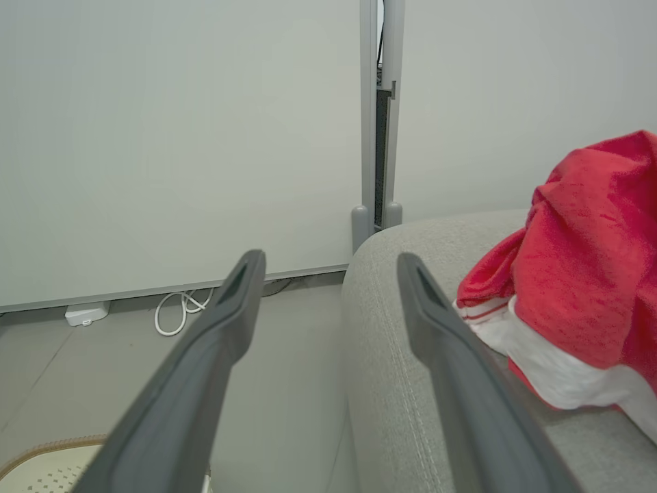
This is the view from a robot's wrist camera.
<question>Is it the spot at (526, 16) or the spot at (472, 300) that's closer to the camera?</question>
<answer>spot at (472, 300)</answer>
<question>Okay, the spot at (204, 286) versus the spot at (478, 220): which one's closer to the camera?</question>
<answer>spot at (478, 220)</answer>
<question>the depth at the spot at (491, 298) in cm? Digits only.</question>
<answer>28</answer>
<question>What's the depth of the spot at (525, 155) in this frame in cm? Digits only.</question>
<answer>74</answer>
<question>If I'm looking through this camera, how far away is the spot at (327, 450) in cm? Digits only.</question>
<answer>55</answer>
